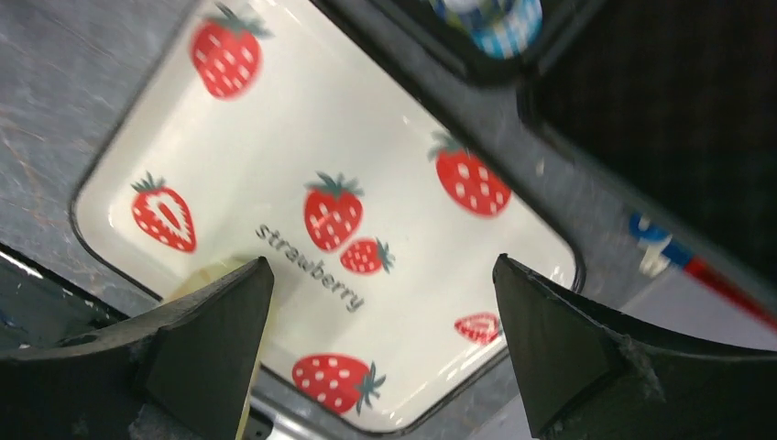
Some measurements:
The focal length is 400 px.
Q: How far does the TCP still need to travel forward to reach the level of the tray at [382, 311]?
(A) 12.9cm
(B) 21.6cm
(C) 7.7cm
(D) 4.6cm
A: (C)
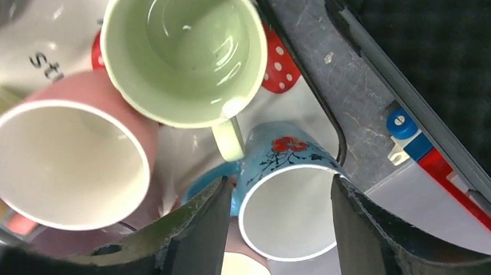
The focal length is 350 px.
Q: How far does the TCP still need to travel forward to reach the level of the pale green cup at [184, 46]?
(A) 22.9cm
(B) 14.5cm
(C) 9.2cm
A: (B)
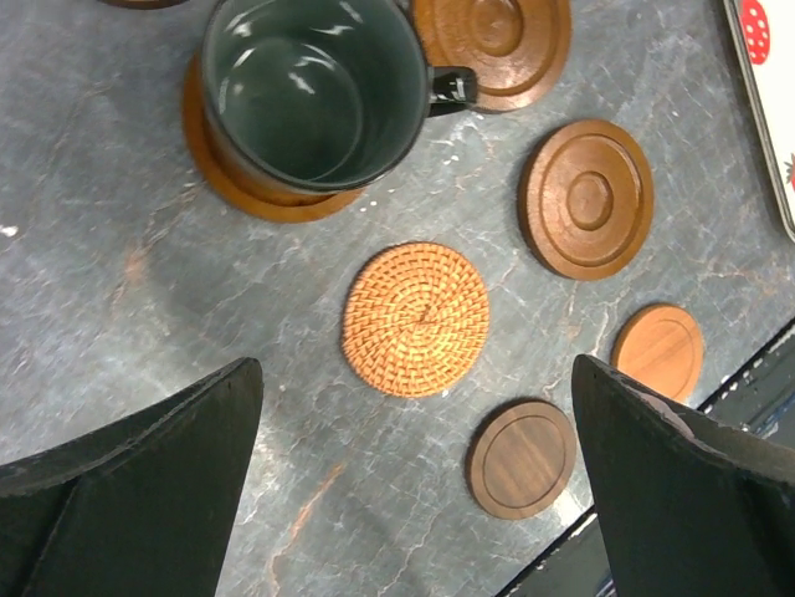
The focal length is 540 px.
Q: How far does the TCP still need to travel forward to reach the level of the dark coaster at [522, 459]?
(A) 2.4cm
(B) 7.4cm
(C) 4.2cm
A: (B)
